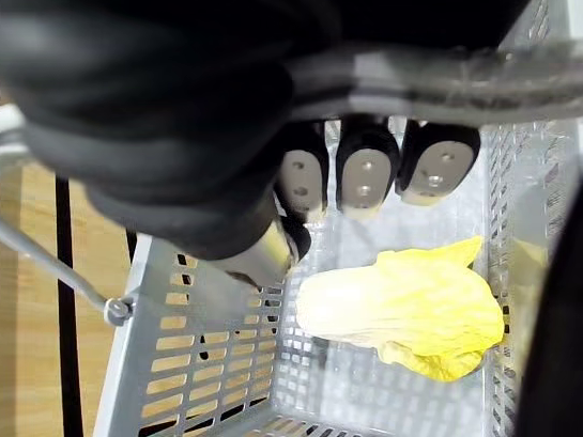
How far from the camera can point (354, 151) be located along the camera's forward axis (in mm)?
82

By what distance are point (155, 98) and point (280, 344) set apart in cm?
32.7

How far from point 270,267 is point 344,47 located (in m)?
0.064

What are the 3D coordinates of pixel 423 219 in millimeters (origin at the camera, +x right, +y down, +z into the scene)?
(127, 1, 308)

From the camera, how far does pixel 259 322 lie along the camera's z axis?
12.26 inches

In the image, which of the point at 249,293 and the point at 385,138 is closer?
the point at 385,138

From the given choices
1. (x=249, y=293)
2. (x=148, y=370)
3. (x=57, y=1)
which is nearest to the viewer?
(x=57, y=1)

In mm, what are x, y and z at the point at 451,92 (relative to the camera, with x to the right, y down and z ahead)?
(32, -25, 65)

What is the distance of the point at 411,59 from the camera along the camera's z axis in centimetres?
6.4

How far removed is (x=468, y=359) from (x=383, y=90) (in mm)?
244

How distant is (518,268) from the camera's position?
0.159 meters

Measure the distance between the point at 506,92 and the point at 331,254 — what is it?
0.284 m

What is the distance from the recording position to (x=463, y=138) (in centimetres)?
7.6

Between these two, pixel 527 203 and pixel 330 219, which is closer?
pixel 527 203

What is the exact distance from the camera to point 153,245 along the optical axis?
19.9 centimetres

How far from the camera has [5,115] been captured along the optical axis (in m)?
0.078

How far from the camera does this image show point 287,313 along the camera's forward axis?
1.136ft
